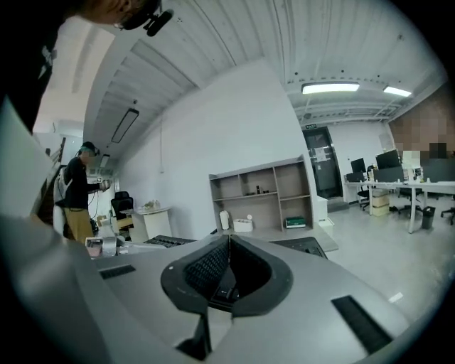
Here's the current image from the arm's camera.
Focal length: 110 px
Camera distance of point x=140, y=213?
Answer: 40.4 inches
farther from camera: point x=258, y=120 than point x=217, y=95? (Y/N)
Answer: N
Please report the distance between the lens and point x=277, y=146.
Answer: 36.9 inches
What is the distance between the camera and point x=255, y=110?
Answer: 40.5 inches
